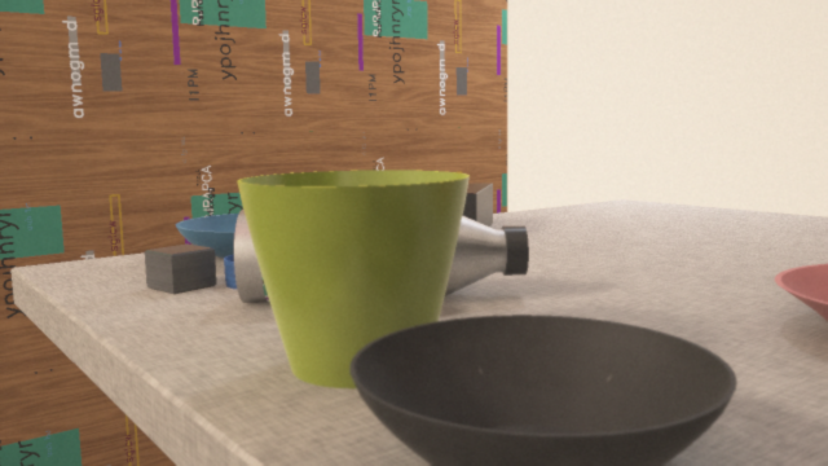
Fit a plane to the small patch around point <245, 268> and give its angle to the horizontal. 85°.
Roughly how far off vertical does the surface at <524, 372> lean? 44°.
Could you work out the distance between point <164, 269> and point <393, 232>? 0.25 metres.
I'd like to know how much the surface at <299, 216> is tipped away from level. 79°.
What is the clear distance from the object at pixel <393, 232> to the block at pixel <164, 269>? 0.16 metres.
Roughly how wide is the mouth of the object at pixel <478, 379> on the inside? 0.11 metres.
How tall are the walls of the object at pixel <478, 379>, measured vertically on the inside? 0.03 metres.
